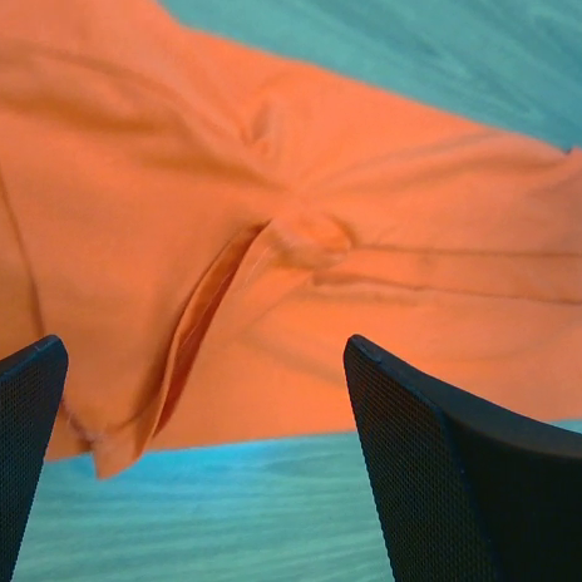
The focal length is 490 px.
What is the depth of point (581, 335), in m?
0.441
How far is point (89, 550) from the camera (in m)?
0.242
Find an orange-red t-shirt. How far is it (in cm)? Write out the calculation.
Position in the image: (131, 192)
Edge pixels: (219, 39), (219, 443)
Apparent size = 443 - 39 = 404 px
True size ~ 21.7 cm
Distance from the camera = focal length * true size / apparent size = 490 * 21.7 / 404 = 26.3 cm
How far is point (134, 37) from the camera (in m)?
0.236
